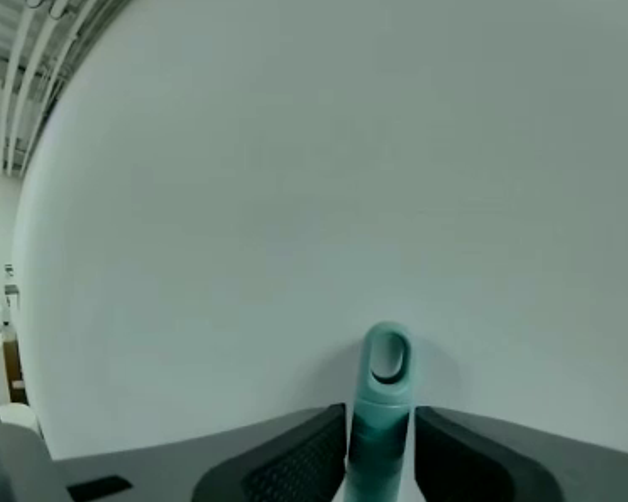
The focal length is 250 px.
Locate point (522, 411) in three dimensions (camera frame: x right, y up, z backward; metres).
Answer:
(0.086, -0.069, -0.071)

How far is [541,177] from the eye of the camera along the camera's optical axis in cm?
8.3

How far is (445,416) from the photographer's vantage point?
0.074m

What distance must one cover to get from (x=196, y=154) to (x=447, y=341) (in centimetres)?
21.4

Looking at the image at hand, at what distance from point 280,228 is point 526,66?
162 millimetres

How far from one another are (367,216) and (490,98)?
88 mm

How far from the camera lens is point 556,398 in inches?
2.56

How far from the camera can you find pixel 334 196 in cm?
13.1

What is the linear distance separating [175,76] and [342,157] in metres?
0.258

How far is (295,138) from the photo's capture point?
0.149 m

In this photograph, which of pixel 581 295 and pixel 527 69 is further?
pixel 527 69

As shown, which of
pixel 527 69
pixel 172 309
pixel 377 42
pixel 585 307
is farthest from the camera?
pixel 172 309

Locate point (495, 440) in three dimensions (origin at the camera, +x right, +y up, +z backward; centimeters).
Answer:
(4.9, -5.5, -4.8)

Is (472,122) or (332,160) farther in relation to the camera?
(332,160)

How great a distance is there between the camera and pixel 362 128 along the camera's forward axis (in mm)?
129

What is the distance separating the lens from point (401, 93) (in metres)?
0.121

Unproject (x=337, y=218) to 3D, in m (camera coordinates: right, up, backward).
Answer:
(0.011, 0.017, -0.128)

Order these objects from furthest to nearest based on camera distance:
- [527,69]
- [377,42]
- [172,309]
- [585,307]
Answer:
[172,309]
[377,42]
[527,69]
[585,307]

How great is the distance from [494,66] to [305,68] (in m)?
0.117

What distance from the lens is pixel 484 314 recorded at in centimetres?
8.8

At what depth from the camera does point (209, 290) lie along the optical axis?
0.160 metres

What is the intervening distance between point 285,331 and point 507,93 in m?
0.168

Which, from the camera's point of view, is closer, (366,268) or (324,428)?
(324,428)
